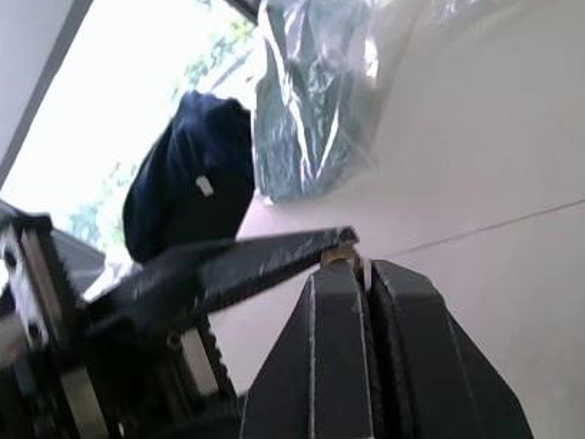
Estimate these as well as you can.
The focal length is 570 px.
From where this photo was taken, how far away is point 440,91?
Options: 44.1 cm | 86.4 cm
44.1 cm
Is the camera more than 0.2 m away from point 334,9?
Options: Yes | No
Yes
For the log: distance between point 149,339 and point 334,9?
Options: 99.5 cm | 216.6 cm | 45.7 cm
45.7 cm
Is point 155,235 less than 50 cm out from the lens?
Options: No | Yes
No
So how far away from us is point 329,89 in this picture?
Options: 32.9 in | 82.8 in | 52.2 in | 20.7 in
20.7 in
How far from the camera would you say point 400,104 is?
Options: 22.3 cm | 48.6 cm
48.6 cm
